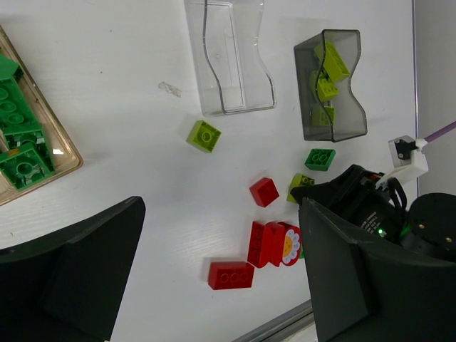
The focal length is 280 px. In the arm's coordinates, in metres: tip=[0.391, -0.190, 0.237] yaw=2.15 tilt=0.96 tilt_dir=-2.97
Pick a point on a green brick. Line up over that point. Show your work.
Green brick: pixel (203, 137)
Where the gripper would land: (134, 180)
Gap right in the image ~ 0.086 m
Gap up in the image ~ 0.057 m
Image right, in the arm's axes = (cos(yaw), sin(yaw)) = (cos(2.15), sin(2.15)) = (-0.547, 0.837)
Image up, in the arm's axes = (-sin(yaw), cos(yaw)) = (-0.837, -0.547)
Move = gap right * image right + gap up * image up = 0.086 * (-0.547, 0.837) + 0.057 * (-0.837, -0.547) = (-0.095, 0.041) m
Goal = tip + move = (0.391, -0.190) + (-0.095, 0.041) = (0.296, -0.149) m
Length of the move = sqrt((-0.095)**2 + 0.041**2) = 0.103 m
Already lined up (within 0.02 m)? 0.103 >= 0.02, so no
